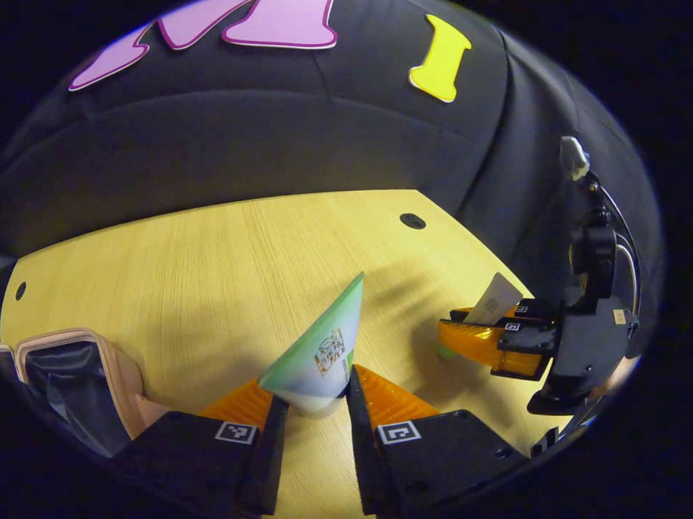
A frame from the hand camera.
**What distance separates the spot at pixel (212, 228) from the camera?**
Its depth is about 31.2 cm.

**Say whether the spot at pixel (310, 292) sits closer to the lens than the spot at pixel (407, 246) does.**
Yes

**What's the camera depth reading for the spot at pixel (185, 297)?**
It's 22.5 cm away.

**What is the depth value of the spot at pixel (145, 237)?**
Its depth is about 26.2 cm.

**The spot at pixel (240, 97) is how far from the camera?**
It's roughly 20.9 cm from the lens.

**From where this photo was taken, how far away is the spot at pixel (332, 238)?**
35.8 cm, roughly.

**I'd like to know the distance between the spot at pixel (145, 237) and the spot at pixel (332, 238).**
Around 30.9 cm.

